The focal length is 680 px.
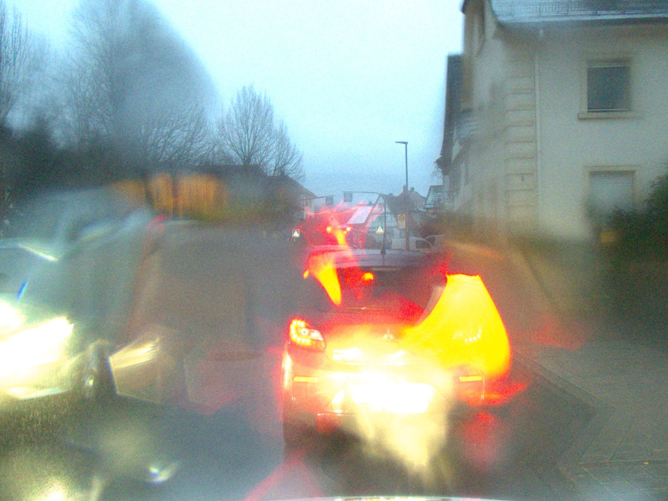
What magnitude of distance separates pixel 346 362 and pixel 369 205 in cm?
5853

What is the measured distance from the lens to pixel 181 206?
91.8ft

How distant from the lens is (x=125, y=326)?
24.5 feet

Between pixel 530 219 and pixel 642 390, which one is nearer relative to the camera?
pixel 642 390

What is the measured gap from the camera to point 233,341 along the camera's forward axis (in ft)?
35.1

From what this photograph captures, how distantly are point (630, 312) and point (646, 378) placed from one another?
7337 mm

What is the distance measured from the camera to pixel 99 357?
6808mm

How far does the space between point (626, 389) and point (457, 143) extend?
23735mm

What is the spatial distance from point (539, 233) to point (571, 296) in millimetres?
2337

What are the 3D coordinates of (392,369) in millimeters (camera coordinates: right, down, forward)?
(417, 806, 4791)

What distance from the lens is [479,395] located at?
15.7 feet

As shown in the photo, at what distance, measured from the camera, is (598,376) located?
7.59m

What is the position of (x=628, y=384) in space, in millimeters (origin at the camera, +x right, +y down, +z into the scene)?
(3151, 1371, 7127)

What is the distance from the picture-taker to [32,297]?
21.5ft

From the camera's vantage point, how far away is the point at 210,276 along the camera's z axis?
89.1ft

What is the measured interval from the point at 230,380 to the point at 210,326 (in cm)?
504

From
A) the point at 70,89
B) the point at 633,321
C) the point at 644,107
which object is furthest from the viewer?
the point at 70,89

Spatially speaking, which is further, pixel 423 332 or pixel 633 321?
pixel 633 321

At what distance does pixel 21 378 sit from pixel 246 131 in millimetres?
41737

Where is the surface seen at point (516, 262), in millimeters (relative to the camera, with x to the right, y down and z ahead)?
(4487, 268, 16449)

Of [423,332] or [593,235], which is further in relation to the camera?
[593,235]

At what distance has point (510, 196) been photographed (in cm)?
1668

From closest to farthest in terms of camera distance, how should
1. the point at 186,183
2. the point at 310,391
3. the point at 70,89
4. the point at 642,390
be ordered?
the point at 310,391 → the point at 642,390 → the point at 70,89 → the point at 186,183
